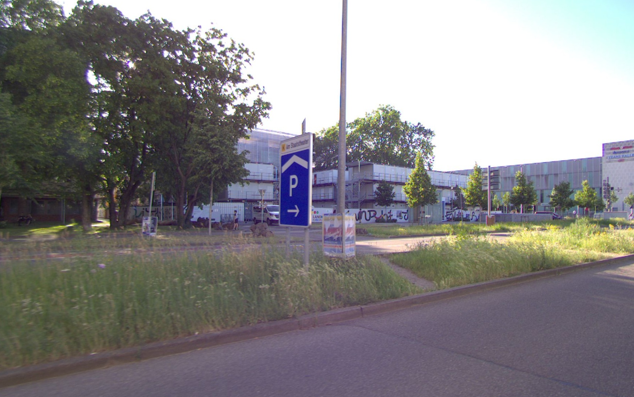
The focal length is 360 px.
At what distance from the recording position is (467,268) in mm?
7025

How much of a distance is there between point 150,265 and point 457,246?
23.1 feet

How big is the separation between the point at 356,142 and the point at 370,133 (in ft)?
22.6

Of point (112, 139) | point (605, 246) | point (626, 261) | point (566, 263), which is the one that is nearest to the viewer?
point (566, 263)

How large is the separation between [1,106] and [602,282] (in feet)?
71.7

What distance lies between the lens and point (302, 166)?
233 inches

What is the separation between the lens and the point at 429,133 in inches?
2878

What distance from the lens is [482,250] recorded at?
7.89m

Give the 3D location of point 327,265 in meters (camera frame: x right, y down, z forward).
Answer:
(0.19, 1.19, 6.59)

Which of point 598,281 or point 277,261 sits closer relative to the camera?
point 277,261

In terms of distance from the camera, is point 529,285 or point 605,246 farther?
point 605,246

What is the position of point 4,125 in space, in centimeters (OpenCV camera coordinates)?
(-1391, -312, 1590)

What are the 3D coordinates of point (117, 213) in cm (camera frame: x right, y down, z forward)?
(-1589, 116, 2837)

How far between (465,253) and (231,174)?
1594 centimetres

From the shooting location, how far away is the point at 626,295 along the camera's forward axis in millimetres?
6056

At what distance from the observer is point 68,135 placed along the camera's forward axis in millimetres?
21534

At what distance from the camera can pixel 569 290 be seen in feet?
21.0

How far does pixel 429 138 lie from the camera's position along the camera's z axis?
73.1m

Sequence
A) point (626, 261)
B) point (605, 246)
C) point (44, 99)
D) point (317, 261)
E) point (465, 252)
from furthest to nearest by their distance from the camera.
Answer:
point (44, 99)
point (605, 246)
point (626, 261)
point (465, 252)
point (317, 261)

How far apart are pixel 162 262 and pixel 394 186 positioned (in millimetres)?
54691

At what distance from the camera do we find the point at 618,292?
246 inches

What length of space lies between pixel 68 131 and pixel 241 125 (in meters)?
10.7
